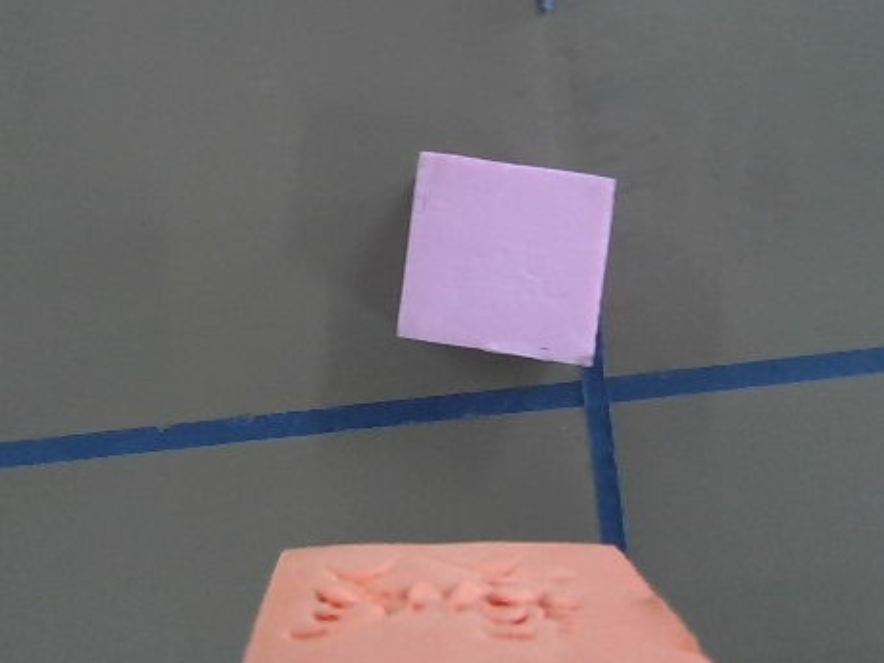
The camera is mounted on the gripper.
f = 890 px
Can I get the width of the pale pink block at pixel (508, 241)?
Approximately 2.5 inches.
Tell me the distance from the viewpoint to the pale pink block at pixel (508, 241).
Approximately 11.1 inches.
